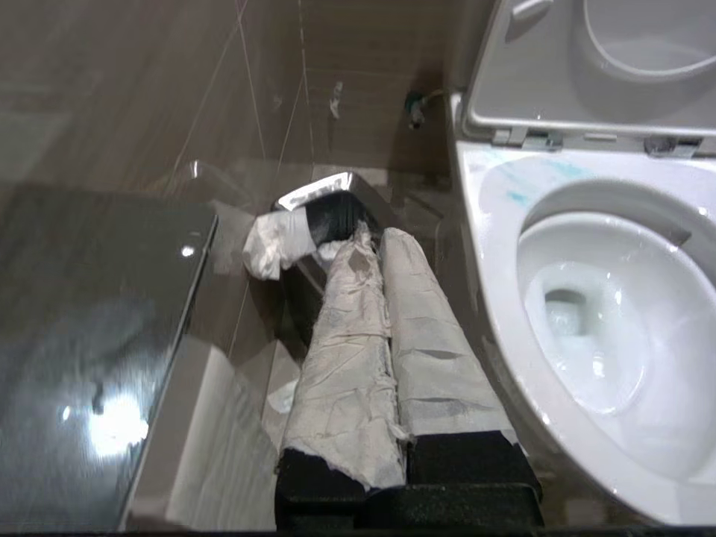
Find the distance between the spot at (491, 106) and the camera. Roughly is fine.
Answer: 64 cm
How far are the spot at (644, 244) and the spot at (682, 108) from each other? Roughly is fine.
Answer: 19 cm
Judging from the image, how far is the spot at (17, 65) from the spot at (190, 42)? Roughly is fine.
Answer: 23 cm
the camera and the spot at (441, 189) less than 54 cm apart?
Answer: No
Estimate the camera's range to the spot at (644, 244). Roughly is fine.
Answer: 71 cm
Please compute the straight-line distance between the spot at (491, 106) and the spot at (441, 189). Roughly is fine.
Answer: 60 cm
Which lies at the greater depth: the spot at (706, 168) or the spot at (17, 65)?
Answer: The spot at (706, 168)
